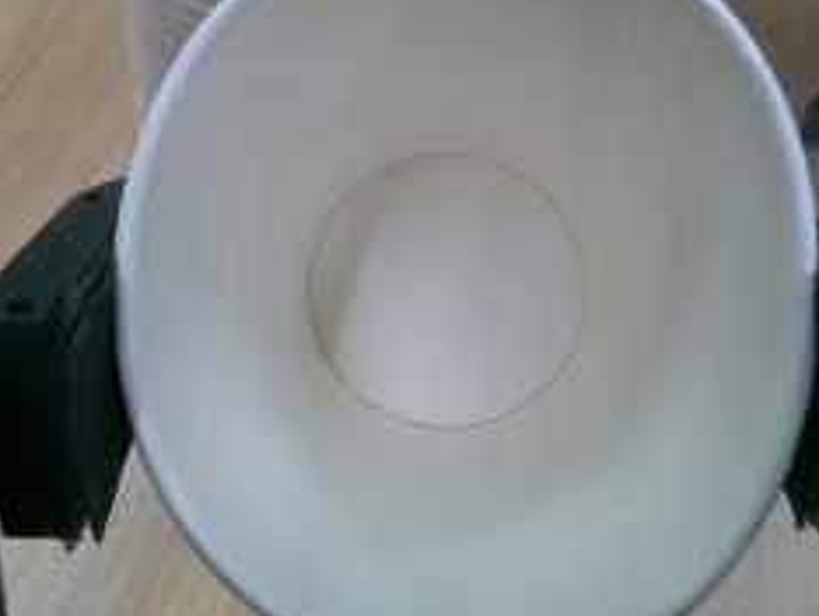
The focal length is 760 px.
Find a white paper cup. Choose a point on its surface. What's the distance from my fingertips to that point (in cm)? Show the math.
Where the fingertips would meet: pixel (410, 227), depth ≈ 11.2 cm
White paper cup: pixel (470, 239), depth ≈ 12.4 cm
Ahead = object depth - fingertip depth = 12.4 - 11.2 = 1.2 cm
Right of the fingertips ≈ 1.1 cm
Down from the fingertips ≈ 0.2 cm
Total distance = √(ahead² + right² + down²) = √(1.2² + 1.1² + 0.2²) = 1.6 cm
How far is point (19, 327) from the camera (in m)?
0.068
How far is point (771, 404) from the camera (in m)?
0.078
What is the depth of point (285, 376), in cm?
10.8
